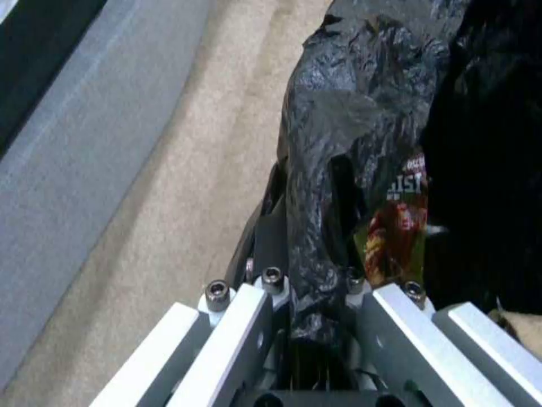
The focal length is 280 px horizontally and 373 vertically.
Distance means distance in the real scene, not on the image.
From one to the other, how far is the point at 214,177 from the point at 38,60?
0.27 meters

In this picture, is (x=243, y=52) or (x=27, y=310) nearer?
(x=27, y=310)

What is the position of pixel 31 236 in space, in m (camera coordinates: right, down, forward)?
(-0.288, 0.028, 0.328)

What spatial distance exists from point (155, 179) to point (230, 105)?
17.9cm

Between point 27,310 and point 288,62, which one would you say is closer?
point 27,310

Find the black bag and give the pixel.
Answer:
(338,141)

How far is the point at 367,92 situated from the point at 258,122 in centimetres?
44.4

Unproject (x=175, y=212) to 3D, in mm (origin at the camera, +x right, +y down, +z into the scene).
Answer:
(-165, 9, 470)

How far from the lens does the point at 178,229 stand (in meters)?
0.46

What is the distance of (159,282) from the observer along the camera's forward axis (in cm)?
42.9

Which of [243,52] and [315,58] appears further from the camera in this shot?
[243,52]

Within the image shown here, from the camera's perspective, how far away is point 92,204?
0.41 metres

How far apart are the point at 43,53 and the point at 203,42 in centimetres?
37.6

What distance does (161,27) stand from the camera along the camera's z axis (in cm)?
43.9

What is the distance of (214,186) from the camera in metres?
0.49

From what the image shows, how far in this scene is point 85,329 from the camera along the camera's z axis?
1.325 ft

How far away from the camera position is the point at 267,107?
21.69 inches

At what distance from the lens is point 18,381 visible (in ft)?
1.25
